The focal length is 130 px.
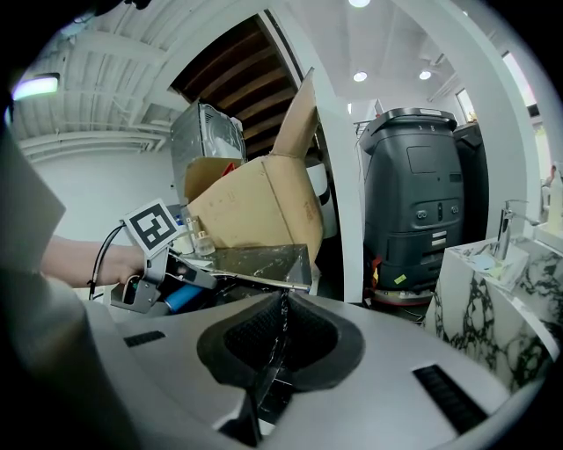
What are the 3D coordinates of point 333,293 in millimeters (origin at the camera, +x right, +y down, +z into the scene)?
(372, 490, 878)

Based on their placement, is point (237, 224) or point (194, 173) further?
point (194, 173)

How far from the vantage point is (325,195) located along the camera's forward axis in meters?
1.337

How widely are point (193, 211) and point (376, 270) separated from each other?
1070mm

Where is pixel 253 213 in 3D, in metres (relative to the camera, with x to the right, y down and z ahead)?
(-0.099, -0.047, 0.442)

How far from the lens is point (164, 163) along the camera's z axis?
2.033 metres

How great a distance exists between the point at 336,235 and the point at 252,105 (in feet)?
6.786

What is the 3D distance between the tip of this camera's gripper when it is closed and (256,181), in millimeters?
348

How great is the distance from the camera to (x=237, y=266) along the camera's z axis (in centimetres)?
35.4

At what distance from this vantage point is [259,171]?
370 millimetres

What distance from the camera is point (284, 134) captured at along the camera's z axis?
344mm

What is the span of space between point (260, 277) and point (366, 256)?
2.726ft

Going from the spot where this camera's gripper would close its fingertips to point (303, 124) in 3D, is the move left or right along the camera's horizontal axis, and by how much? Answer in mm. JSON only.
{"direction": "right", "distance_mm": 84}

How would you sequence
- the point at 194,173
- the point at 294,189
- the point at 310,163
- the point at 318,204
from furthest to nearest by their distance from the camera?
the point at 310,163 > the point at 318,204 > the point at 194,173 > the point at 294,189

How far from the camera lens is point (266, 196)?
39.8 cm

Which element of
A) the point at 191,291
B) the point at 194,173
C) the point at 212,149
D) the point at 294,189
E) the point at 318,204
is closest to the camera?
the point at 191,291

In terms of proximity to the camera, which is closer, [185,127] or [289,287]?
[289,287]

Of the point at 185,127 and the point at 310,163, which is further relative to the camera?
the point at 310,163

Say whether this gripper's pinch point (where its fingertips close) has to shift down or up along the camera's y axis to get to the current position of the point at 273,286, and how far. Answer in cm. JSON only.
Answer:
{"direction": "down", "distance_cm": 5.7}

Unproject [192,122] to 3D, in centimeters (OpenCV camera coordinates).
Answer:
(-76.0, -87.7, 81.3)

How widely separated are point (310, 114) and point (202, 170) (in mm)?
596

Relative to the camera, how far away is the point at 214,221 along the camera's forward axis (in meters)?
0.547

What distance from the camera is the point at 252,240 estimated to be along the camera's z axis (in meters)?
0.500

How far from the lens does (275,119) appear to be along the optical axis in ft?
5.411

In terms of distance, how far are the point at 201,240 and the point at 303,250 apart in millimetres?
435

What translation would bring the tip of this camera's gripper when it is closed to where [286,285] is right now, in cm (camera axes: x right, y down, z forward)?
(1.3, 4.9, 11.6)

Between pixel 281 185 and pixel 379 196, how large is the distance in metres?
0.587
